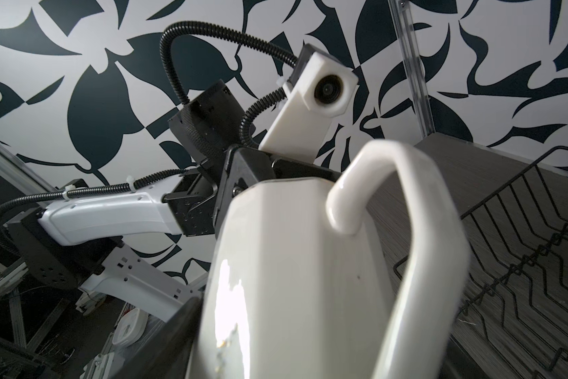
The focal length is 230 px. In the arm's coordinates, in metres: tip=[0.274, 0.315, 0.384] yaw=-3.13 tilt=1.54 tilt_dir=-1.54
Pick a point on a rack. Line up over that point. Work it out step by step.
Rack: pixel (546, 318)
Spot straight below the gripper: below the picture
Error right in the picture: about 0.206 m
Error up in the picture: about 0.124 m
Picture right, in the arm's axes = (cos(yaw), sin(yaw)) = (cos(-3.13), sin(-3.13)) = (-1.000, -0.012)
Picture up, in the arm's axes = (-sin(yaw), cos(yaw)) = (0.012, -1.000)
Move = error right * picture right + error up * picture up = 0.206 * (-1.000, -0.012) + 0.124 * (0.012, -1.000) = (-0.205, -0.126) m
Goal = tip + move = (0.274, 0.315) + (-0.205, -0.126) = (0.069, 0.189) m
Length of the move = sqrt((-0.205)^2 + (-0.126)^2) = 0.241 m
Lined up before moving (within 0.02 m)? 0.241 >= 0.02, so no
